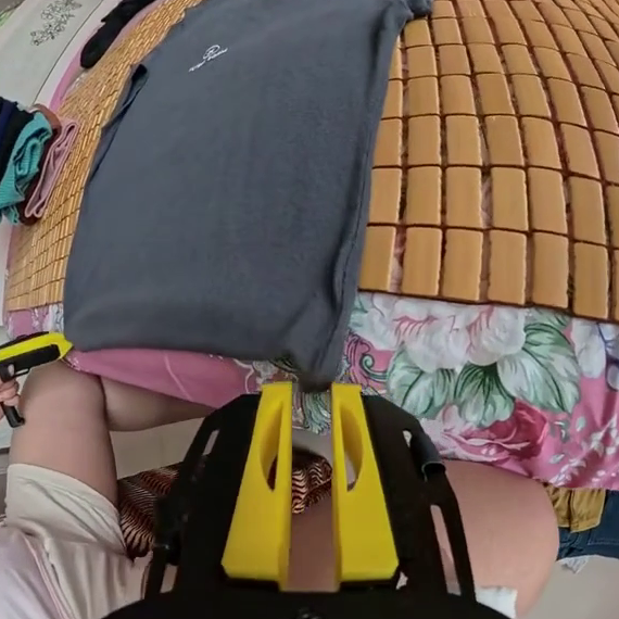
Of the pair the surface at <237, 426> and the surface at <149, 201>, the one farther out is the surface at <149, 201>.
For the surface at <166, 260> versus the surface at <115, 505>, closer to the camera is the surface at <166, 260>.
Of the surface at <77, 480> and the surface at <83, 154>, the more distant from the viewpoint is the surface at <83, 154>.
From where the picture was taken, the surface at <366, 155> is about 0.186 metres away.
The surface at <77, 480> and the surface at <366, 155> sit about 0.525 metres from each other.
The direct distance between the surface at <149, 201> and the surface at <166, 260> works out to 0.092 metres.
